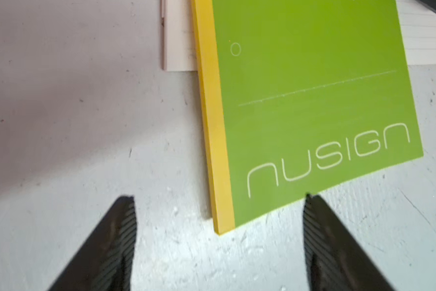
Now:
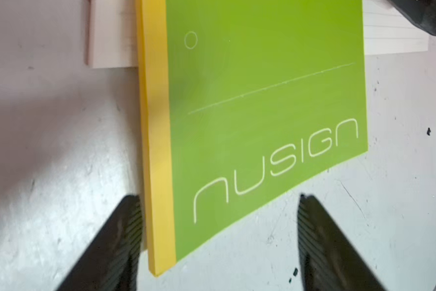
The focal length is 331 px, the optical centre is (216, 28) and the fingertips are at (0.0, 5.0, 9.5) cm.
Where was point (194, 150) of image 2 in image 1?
[244, 136]
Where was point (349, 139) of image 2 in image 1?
[399, 143]
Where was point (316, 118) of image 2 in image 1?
[360, 120]
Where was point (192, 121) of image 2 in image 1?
[241, 112]
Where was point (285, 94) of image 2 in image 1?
[324, 97]
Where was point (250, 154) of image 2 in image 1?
[295, 146]
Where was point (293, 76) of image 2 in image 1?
[331, 81]
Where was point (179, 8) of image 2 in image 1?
[225, 25]
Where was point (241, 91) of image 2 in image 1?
[282, 92]
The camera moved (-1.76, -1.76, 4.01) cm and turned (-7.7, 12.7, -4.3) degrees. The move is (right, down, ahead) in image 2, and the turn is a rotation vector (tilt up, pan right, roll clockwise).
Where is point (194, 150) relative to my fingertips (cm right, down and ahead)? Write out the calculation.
In image 1: (244, 136)
Lens distortion: small
Without the rotation = (244, 136) rotated by (7.7, -12.7, 4.3) degrees = (164, 88)
Disparity in y = 88 - 150 = -62 px
Pixels from centre = 88 - 28 = 60 px
Depth = (focal length * move down - pixels from centre * move ahead) / disparity = (331 * (-1.76) - 60 * 4.01) / (-62) = (-582.56 - 240.6) / (-62) = -823.16 / (-62) = 13.3 cm
Right of the camera: about -0.9 cm
Down from the camera: about 4.6 cm
From the fingertips = (right, down, depth) - fingertips = (-0.9, 4.6, 13.3) - (0.0, 5.0, 9.5) = (-0.9, -0.4, 3.8) cm
Would the fingertips close on that exact spot? no
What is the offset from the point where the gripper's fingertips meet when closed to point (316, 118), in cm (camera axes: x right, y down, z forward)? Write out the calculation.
In image 1: (360, 120)
Lens distortion: small
Without the rotation = (360, 120) rotated by (7.7, -12.7, 4.3) degrees = (272, 76)
Disparity in x = 272 - 316 = -44 px
Pixels from centre = 272 - 216 = 56 px
Depth = (focal length * move right - pixels from centre * move ahead) / disparity = (331 * (-1.76) - 56 * 4.01) / (-44) = (-582.56 - 224.56) / (-44) = -807.12 / (-44) = 18.3 cm
Right of the camera: about 5.5 cm
Down from the camera: about 4.7 cm
From the fingertips = (right, down, depth) - fingertips = (5.5, 4.7, 18.3) - (0.0, 5.0, 9.5) = (5.5, -0.3, 8.8) cm
Would the fingertips close on that exact spot? no
